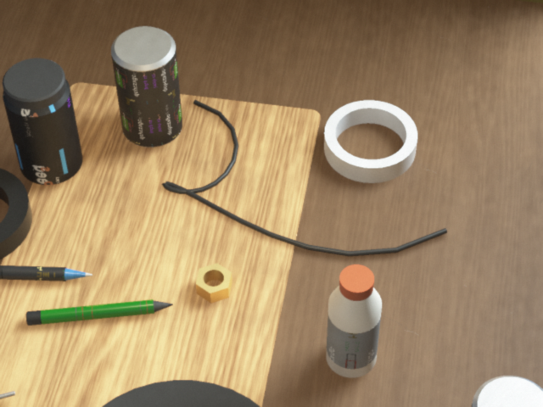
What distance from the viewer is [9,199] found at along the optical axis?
1.27m

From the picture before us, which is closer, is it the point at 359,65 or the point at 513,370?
the point at 513,370

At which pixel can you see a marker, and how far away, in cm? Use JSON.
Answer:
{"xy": [40, 273], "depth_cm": 122.6}

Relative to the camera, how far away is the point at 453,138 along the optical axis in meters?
1.36

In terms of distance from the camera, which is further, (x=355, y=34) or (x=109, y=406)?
(x=355, y=34)

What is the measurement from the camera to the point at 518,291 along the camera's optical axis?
4.020 ft

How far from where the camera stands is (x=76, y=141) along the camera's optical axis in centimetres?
129.5

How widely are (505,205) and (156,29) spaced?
404 mm

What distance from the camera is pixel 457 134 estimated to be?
1361 mm

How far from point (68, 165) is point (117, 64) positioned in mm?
120

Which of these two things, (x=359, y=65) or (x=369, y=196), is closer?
(x=369, y=196)

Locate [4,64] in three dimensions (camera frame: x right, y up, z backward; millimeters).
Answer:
(-307, 161, -1438)

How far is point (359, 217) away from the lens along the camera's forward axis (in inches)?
50.67

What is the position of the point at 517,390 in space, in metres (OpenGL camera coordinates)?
(0.199, -0.151, -1.012)

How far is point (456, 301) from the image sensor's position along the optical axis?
1218mm

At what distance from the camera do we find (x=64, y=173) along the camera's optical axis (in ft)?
4.27

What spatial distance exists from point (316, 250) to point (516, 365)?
22.7 cm

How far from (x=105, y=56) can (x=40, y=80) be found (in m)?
0.22
